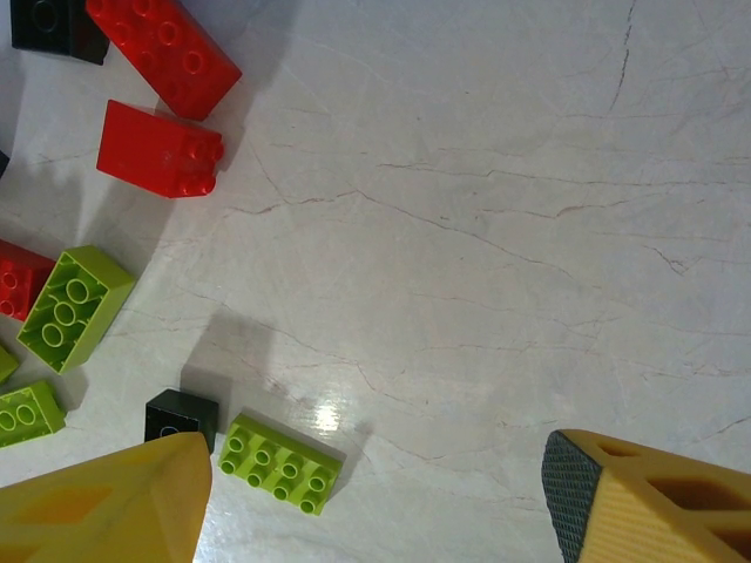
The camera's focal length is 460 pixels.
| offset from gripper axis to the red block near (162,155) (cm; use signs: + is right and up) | (-9, 3) |
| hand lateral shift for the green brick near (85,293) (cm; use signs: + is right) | -15 |
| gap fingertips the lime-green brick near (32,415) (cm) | 28 |
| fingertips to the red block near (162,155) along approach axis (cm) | 13 |
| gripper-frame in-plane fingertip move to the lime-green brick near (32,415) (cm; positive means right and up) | (-21, -12) |
